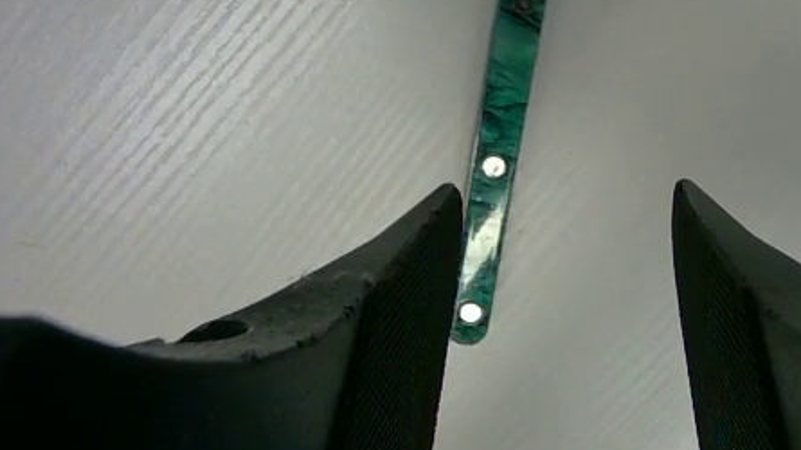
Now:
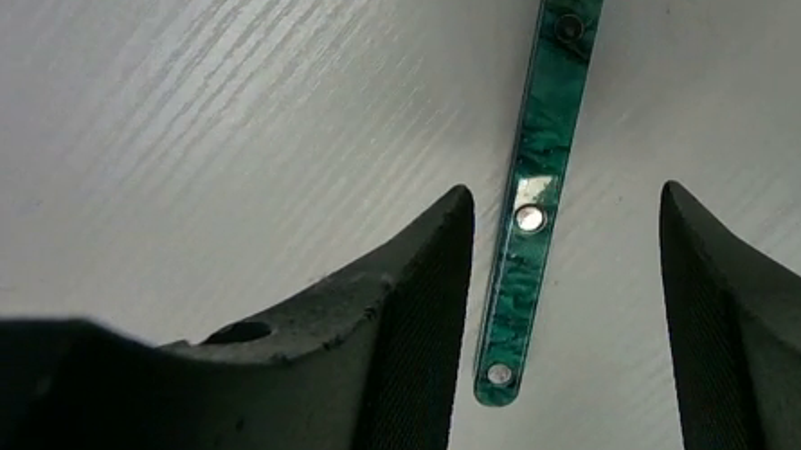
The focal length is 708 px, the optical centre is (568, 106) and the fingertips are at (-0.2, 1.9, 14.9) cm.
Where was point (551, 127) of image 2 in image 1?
[511, 86]
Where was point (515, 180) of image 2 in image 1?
[481, 133]
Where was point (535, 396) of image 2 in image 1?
[503, 330]
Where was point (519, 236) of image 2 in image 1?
[485, 183]
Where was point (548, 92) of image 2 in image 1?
[507, 56]
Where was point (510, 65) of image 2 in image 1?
[475, 36]
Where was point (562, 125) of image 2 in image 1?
[520, 84]
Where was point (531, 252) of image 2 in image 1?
[496, 198]
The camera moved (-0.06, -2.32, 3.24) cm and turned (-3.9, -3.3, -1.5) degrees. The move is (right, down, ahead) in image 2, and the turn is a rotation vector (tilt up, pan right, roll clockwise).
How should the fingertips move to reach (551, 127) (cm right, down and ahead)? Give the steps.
In image 1: (511, 86)
Lens distortion: small
Corrected for the turn = (511, 86) rotated by (3.9, 3.3, 1.5) degrees = (553, 37)
Disparity in y = 37 − 127 = -90 px
Pixels from centre = 37 − 106 = -69 px
Depth = (focal length × move down − pixels from centre × move ahead) ÷ disparity = (708 × (-2.32) − (-69) × 3.24) ÷ (-90) = (-1642.56 − (-223.56)) ÷ (-90) = -1419 ÷ (-90) = 15.8 cm
Right of the camera = (x − centre x) × depth ÷ focal length = (551 − 568) × 15.8 ÷ 708 = -0.4 cm
Down from the camera = (y − centre y) × depth ÷ focal length = (127 − 106) × 15.8 ÷ 708 = 0.5 cm
From the fingertips = (right, down, depth) − fingertips = (-0.4, 0.5, 15.8) − (-0.2, 1.9, 14.9) = (-0.2, -1.4, 0.9) cm
Would the fingertips close on that exact spot? no
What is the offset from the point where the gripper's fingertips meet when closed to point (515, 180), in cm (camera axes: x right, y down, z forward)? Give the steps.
In image 1: (481, 133)
Lens distortion: small
Corrected for the turn = (481, 133) rotated by (3.9, 3.3, 1.5) degrees = (522, 83)
Disparity in y = 83 − 180 = -97 px
Pixels from centre = 83 − 106 = -23 px
Depth = (focal length × move down − pixels from centre × move ahead) ÷ disparity = (708 × (-2.32) − (-23) × 3.24) ÷ (-97) = (-1642.56 − (-74.52)) ÷ (-97) = -1568.04 ÷ (-97) = 16.2 cm
Right of the camera = (x − centre x) × depth ÷ focal length = (515 − 568) × 16.2 ÷ 708 = -1.2 cm
Down from the camera = (y − centre y) × depth ÷ focal length = (180 − 106) × 16.2 ÷ 708 = 1.7 cm
From the fingertips = (right, down, depth) − fingertips = (-1.2, 1.7, 16.2) − (-0.2, 1.9, 14.9) = (-1.0, -0.2, 1.3) cm
Would the fingertips close on that exact spot? maybe
